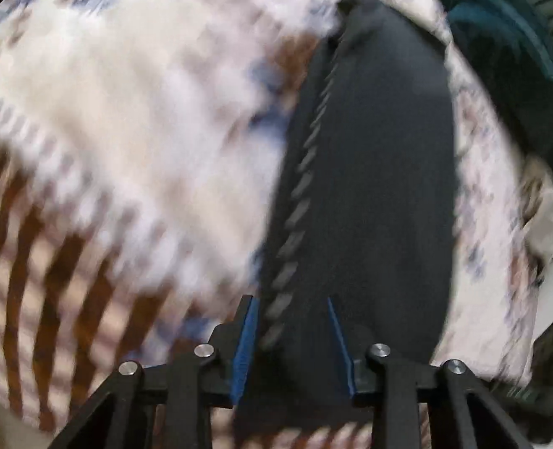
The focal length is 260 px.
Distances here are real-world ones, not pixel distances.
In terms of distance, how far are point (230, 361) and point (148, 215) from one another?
0.094 meters

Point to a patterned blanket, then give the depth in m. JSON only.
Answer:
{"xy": [119, 117], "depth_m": 0.126}

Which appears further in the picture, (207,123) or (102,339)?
(207,123)

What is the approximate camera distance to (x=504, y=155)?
414 mm

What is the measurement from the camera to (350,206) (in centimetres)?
18.6

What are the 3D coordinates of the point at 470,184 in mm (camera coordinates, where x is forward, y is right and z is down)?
(297, 285, -62)

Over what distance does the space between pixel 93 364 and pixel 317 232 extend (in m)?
0.171

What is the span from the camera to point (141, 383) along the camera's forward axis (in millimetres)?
64

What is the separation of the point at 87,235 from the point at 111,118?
0.071 m

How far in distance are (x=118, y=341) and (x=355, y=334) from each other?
0.416 feet

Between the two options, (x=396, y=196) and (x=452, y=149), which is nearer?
(x=396, y=196)

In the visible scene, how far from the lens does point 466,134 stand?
32.5 centimetres

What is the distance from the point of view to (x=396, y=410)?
1.95 inches

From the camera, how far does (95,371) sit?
0.105m

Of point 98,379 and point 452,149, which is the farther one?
point 452,149

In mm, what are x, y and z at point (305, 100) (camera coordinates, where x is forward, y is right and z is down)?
(188, 22, -100)

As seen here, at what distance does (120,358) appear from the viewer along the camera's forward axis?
0.114 m

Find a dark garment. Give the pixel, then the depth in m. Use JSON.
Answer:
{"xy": [376, 184], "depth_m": 0.197}

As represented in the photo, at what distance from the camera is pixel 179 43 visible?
0.147 m
